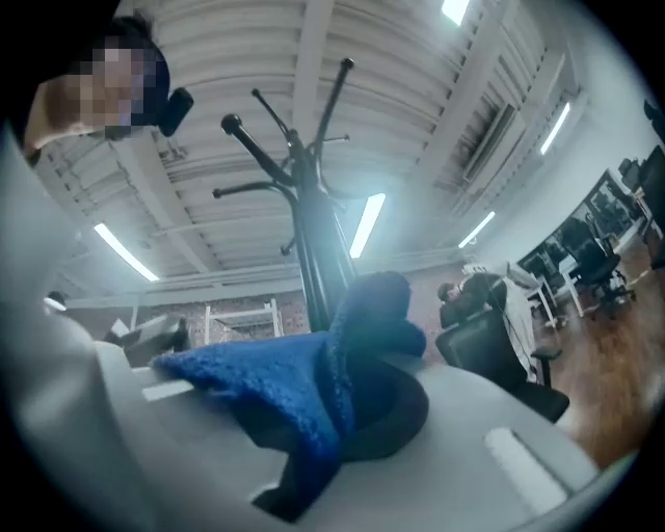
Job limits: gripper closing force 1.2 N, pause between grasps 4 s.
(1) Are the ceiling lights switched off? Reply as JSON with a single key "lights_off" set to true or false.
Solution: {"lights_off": false}
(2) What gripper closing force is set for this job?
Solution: The gripper closing force is set to 1.2 N.
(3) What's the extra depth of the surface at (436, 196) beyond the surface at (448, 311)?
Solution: About 1.52 m
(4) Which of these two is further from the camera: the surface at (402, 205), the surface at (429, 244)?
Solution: The surface at (429, 244)
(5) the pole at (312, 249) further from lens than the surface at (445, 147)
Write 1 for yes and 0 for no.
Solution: 0
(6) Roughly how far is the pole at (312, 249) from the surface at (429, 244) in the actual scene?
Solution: About 4.31 m
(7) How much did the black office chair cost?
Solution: The photo can't show what the chair cost, so I can't tell.
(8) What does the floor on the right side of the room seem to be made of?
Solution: Wood, or a wood-look material
